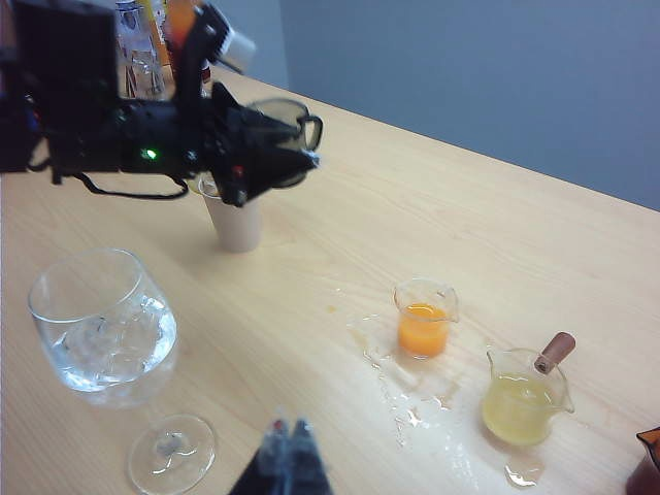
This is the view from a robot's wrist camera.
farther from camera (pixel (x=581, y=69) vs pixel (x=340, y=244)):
pixel (x=581, y=69)
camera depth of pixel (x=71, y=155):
32.4 centimetres
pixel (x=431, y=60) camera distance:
141.6 centimetres
